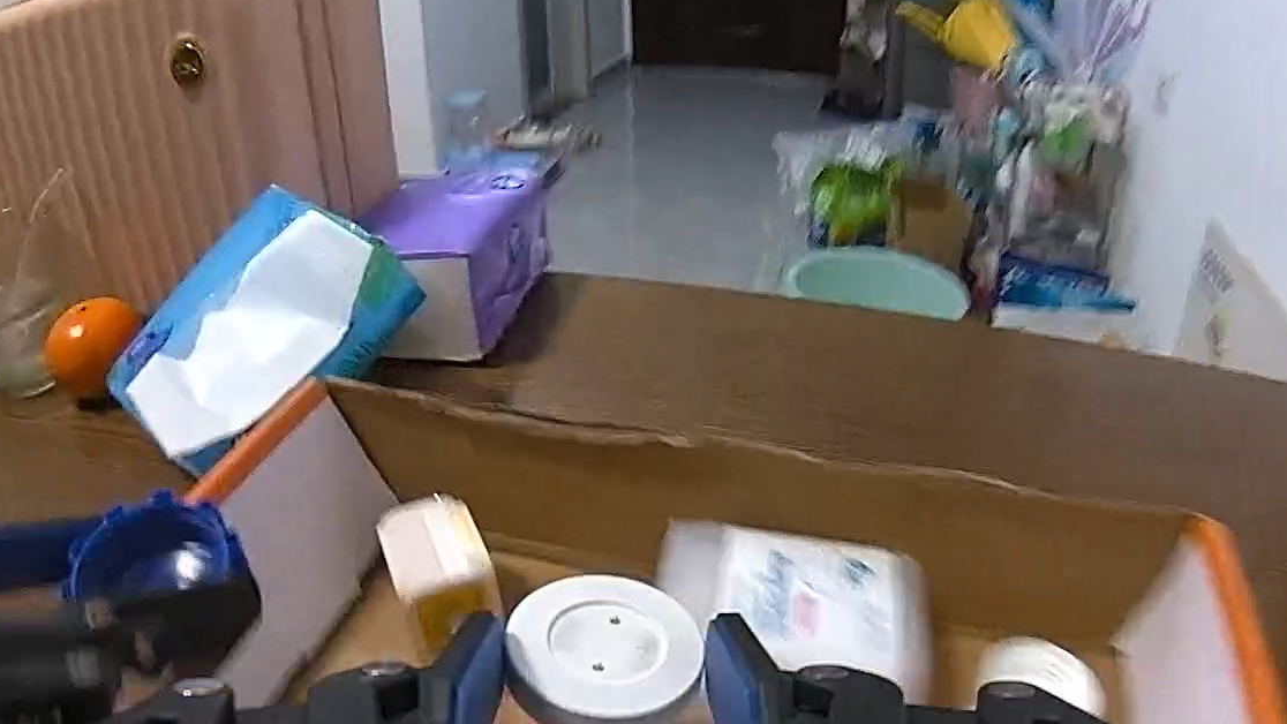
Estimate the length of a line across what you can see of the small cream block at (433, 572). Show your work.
True size: about 3.3 cm
Edges: (393, 588), (487, 551)
Apparent size = sqrt((487 - 393)^2 + (588 - 551)^2) = 101 px
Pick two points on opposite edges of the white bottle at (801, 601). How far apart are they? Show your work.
True size: about 8.7 cm
Edges: (660, 566), (931, 634)
Apparent size = sqrt((931 - 660)^2 + (634 - 566)^2) = 279 px
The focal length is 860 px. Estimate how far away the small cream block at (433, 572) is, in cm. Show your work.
Depth = focal length * true size / apparent size = 860 * 3.3 / 101 = 28.1 cm
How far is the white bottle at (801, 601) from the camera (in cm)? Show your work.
Depth = focal length * true size / apparent size = 860 * 8.7 / 279 = 26.8 cm
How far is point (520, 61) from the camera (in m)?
3.295
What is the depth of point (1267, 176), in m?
0.923
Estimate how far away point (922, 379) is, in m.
0.434
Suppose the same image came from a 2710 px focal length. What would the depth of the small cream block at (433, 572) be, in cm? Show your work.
Depth = focal length * true size / apparent size = 2710 * 3.3 / 101 = 88.5 cm
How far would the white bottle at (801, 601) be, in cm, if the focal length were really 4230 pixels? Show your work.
Depth = focal length * true size / apparent size = 4230 * 8.7 / 279 = 131.9 cm
